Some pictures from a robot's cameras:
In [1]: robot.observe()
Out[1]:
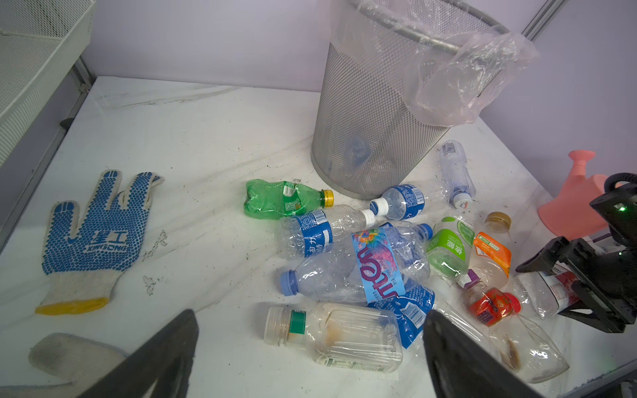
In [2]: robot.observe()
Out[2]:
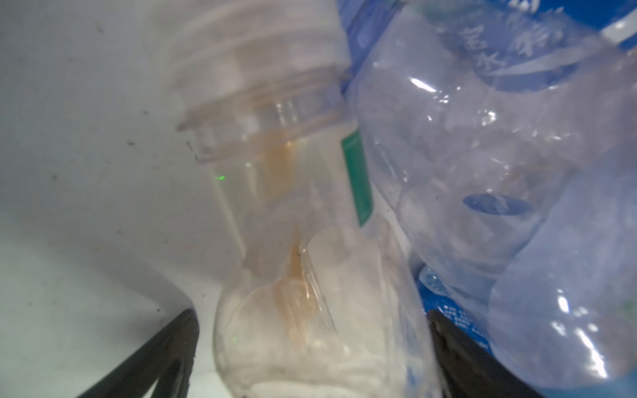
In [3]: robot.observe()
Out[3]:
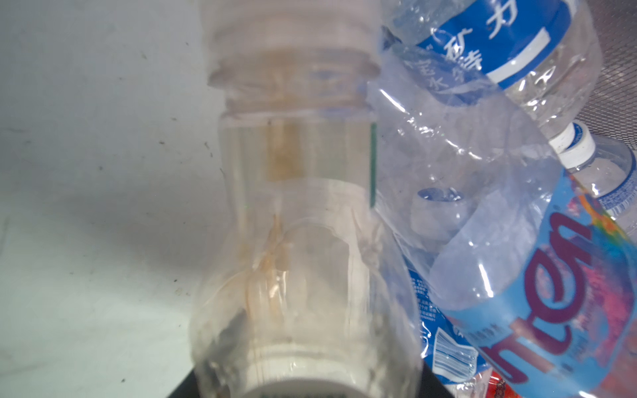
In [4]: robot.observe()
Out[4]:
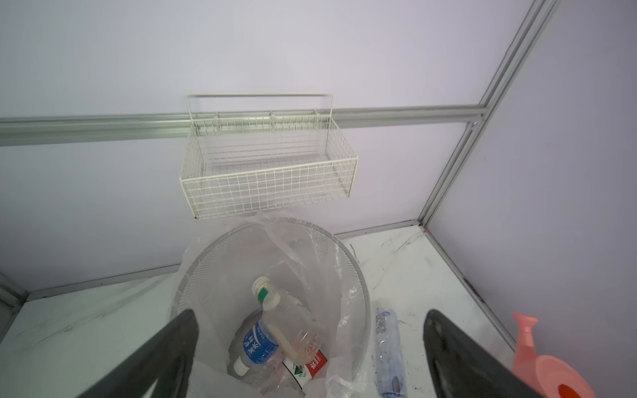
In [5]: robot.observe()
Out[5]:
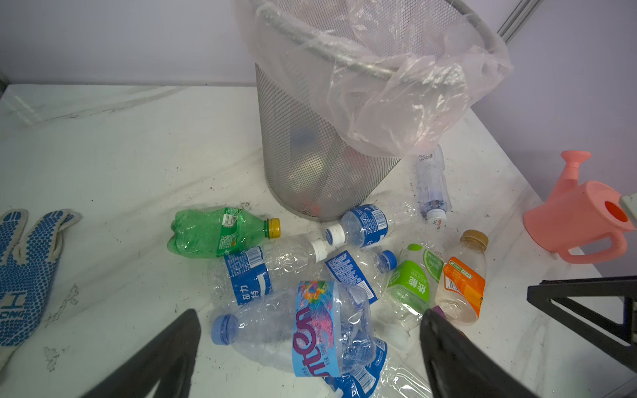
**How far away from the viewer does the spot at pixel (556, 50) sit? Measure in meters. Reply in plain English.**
Estimated at 0.546 metres.

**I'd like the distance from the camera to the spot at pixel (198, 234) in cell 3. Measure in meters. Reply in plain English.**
Roughly 0.108 metres.

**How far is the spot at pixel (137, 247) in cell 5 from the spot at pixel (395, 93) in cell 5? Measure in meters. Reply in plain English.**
Looks like 0.388 metres.

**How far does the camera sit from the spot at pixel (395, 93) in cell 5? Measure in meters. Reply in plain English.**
The spot at pixel (395, 93) in cell 5 sits about 0.154 metres away.

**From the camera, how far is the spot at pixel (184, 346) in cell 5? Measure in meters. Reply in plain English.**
Roughly 0.082 metres.

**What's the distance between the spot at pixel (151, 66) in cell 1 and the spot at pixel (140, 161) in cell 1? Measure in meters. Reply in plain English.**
0.289 metres or so.

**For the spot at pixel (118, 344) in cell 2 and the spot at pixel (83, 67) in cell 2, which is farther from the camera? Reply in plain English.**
The spot at pixel (118, 344) in cell 2 is the farther one.

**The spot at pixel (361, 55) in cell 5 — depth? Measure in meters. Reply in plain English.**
About 0.155 metres from the camera.

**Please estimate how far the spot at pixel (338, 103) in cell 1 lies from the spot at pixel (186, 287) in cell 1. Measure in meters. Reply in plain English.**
Roughly 0.334 metres in a straight line.

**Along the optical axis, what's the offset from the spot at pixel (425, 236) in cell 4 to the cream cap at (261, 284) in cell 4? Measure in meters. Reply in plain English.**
Around -0.330 metres, I think.

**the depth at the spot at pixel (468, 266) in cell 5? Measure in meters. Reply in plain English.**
Its depth is about 0.372 metres.

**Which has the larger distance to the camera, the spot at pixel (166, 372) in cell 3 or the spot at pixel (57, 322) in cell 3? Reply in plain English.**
The spot at pixel (166, 372) in cell 3 is further.

